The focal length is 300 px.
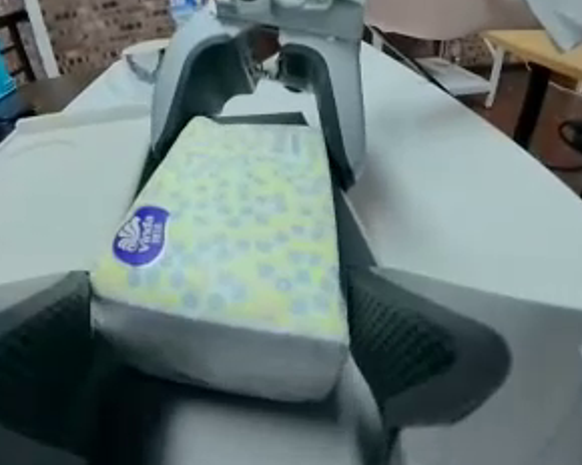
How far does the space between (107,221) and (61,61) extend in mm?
2529

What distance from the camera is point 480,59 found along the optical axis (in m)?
2.23

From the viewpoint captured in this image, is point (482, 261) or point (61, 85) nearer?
point (482, 261)

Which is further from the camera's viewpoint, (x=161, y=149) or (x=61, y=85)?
(x=61, y=85)

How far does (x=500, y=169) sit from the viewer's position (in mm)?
267

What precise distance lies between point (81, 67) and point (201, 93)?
2.39 meters

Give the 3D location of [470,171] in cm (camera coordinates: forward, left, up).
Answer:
(26.8, -16.6, 4.6)

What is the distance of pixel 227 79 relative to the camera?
21.5cm

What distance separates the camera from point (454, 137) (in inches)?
12.11

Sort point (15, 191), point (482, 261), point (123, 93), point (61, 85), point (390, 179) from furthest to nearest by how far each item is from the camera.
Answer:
point (61, 85), point (123, 93), point (390, 179), point (482, 261), point (15, 191)

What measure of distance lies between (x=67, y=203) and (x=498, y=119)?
7.698 feet

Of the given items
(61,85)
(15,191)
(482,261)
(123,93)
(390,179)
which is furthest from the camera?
(61,85)

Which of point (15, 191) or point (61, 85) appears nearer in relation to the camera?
point (15, 191)

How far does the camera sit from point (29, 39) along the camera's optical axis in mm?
1387

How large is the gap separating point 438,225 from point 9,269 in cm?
26.8

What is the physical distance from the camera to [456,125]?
0.33 meters

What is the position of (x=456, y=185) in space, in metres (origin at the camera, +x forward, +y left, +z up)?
(0.256, -0.143, 0.033)

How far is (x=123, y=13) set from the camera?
148.7 cm

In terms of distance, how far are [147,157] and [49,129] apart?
11.7 centimetres

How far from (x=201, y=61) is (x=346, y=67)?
0.335 ft

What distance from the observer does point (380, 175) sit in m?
0.27

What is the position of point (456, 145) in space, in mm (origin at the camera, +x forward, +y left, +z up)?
(296, -173, 79)

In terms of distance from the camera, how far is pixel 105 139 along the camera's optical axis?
18.9 centimetres
